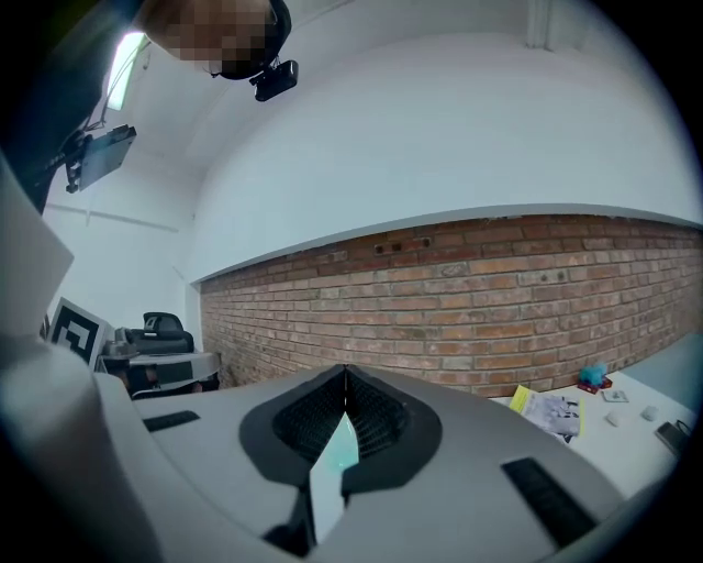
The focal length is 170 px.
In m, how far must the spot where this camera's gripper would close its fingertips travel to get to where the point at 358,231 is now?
0.58

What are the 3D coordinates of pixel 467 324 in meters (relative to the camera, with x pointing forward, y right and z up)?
(0.515, 0.436, -0.140)

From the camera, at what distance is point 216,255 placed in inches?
46.38

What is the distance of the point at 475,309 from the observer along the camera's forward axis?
0.51 metres

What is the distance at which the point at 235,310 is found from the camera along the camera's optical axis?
1.24 meters

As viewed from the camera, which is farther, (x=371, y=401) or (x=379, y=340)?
(x=379, y=340)

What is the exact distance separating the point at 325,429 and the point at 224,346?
5.906 feet

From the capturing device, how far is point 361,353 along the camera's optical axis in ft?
2.29

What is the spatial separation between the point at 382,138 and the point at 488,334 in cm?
87.1

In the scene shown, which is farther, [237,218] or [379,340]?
[237,218]

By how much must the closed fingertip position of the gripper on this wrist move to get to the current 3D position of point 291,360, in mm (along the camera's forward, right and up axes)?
(791, -314, -378)

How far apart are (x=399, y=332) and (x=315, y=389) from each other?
0.62m

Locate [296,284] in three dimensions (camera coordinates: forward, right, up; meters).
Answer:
(0.907, -0.284, 0.011)

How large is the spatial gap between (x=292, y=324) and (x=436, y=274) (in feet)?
2.52

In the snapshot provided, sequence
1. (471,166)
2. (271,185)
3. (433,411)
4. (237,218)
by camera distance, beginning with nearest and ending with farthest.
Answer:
(433,411) → (471,166) → (271,185) → (237,218)

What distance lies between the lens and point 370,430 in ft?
0.23

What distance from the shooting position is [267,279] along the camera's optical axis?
3.396 ft

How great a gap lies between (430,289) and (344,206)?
18.19 inches

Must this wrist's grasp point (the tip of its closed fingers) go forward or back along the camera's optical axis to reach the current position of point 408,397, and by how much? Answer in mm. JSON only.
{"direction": "back", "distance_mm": 44}

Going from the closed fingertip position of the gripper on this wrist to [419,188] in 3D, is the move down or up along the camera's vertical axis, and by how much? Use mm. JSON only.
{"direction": "up", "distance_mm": 381}

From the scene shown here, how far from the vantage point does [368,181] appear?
1.876 ft

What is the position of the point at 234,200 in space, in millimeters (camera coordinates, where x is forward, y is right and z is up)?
(1100, -901, 689)

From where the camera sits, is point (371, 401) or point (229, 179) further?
point (229, 179)

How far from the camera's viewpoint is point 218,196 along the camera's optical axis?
1336mm

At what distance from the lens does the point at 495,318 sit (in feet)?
1.53

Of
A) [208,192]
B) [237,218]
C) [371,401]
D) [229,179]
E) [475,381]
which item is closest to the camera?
[371,401]

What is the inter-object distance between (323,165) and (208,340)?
7.084 ft
